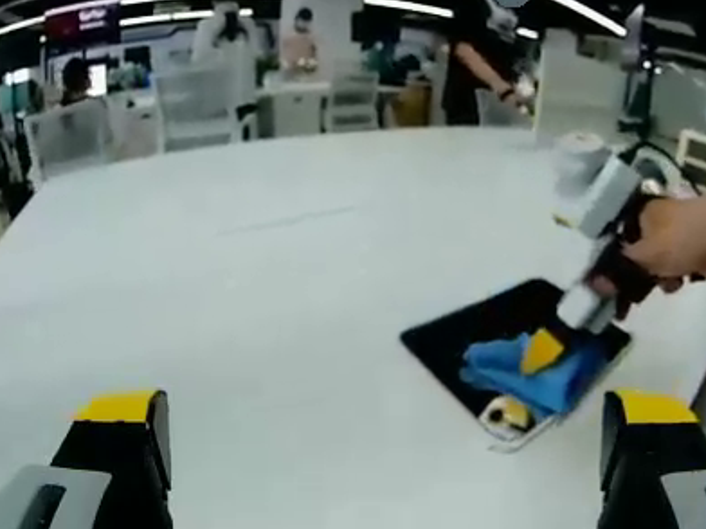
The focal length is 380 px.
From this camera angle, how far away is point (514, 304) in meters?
0.414

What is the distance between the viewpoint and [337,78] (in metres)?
2.970

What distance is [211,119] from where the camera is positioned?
1832 millimetres

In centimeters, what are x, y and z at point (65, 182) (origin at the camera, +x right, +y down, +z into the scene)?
(-78.1, -19.4, 80.1)

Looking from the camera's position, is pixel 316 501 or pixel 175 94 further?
pixel 175 94

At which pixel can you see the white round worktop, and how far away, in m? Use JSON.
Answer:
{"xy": [265, 308], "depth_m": 0.414}

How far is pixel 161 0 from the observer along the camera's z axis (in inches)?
158.46

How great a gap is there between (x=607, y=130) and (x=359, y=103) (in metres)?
2.274

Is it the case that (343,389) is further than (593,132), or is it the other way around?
(593,132)

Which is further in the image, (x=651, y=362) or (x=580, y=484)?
(x=651, y=362)

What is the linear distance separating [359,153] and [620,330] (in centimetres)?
80.2

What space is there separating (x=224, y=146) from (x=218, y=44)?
1.598m

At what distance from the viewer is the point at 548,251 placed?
535 millimetres

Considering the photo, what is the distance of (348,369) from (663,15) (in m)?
6.333

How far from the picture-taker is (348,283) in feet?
1.511

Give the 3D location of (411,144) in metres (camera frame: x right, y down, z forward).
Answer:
(0.178, -0.365, 1.122)

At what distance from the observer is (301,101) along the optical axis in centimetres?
287.7

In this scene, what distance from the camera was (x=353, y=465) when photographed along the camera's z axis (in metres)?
0.253
